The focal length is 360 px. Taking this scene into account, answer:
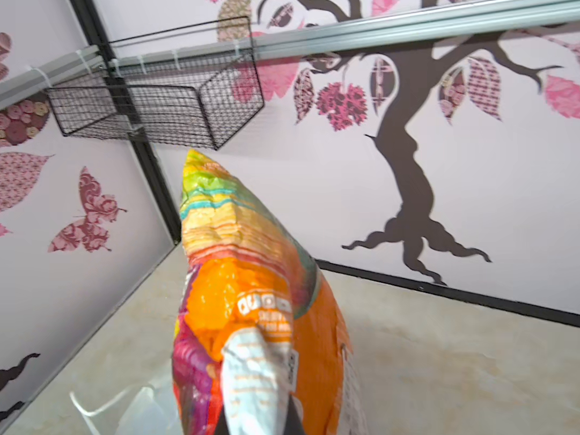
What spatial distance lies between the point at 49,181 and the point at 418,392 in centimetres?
72.2

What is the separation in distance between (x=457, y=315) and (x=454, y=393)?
0.130 meters

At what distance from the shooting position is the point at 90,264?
0.759 meters

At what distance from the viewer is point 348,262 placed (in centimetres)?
76.5

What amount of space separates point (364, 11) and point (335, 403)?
0.507 m

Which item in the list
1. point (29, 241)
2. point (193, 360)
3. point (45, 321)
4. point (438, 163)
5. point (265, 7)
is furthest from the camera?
point (45, 321)

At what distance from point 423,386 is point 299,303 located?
1.660 ft

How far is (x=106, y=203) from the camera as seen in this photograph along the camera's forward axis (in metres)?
0.776

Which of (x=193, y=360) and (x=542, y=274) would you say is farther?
(x=542, y=274)

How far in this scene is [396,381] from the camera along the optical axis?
1.797 feet

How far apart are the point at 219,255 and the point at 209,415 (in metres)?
0.037

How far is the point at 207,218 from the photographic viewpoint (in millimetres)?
109

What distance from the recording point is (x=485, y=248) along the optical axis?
2.060 ft

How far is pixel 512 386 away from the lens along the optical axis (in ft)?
1.707

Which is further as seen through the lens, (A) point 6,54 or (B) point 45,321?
(B) point 45,321

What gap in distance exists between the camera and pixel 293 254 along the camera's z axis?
4.53 inches

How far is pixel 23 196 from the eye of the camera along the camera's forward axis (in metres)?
0.622

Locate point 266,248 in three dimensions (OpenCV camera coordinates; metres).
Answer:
(-0.007, 0.008, 0.104)

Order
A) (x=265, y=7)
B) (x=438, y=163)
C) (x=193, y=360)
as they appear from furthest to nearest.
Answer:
(x=438, y=163), (x=265, y=7), (x=193, y=360)

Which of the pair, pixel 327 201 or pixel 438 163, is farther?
pixel 327 201

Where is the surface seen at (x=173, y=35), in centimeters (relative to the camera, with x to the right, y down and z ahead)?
(-21.5, -31.1, 63.3)

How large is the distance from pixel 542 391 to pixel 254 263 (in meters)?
0.568

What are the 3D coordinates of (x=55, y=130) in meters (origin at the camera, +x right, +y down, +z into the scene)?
(-0.456, -0.159, 0.658)
